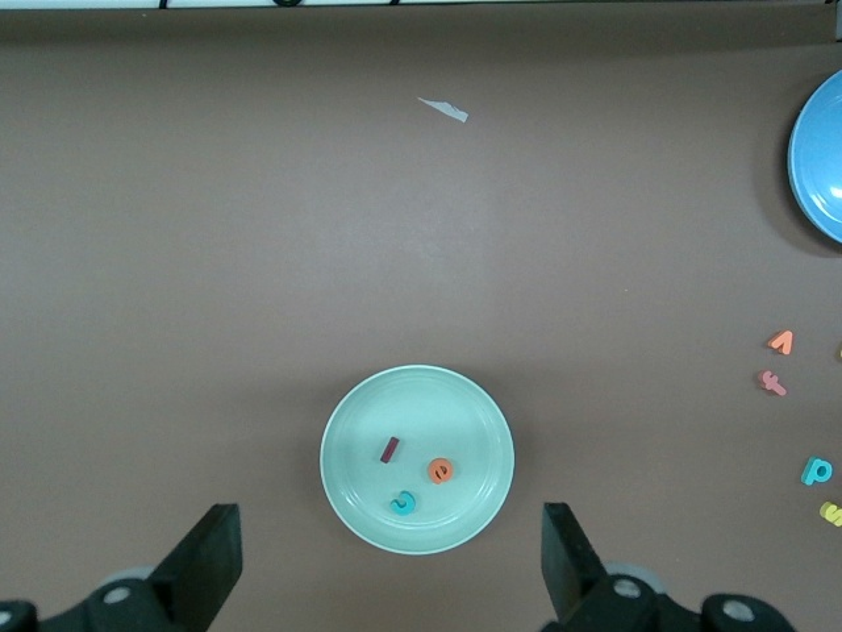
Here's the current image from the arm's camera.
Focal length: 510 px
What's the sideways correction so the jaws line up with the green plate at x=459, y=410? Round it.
Right 0.05 meters

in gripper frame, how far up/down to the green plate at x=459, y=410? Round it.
Down 0.06 meters

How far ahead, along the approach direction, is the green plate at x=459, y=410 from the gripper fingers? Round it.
Around 0.37 meters

